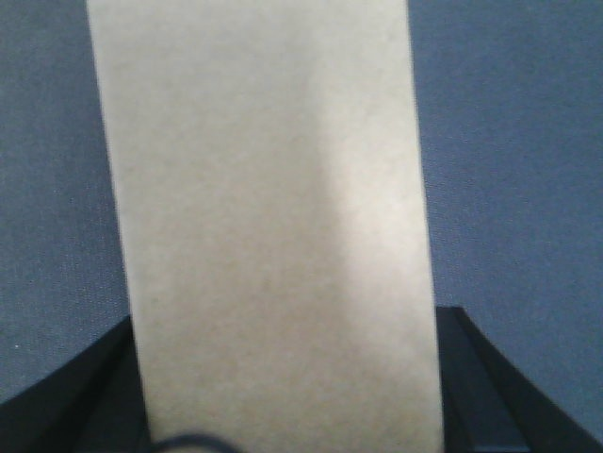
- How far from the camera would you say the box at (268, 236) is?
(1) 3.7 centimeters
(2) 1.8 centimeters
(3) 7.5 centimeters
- 3
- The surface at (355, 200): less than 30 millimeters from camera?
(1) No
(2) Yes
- 1
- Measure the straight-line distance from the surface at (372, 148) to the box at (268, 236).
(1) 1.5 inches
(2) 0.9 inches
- 2
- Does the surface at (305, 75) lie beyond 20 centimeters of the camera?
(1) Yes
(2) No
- 2
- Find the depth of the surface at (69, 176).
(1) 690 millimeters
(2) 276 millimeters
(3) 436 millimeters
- 2
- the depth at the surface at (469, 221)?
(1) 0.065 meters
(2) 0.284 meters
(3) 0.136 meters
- 2
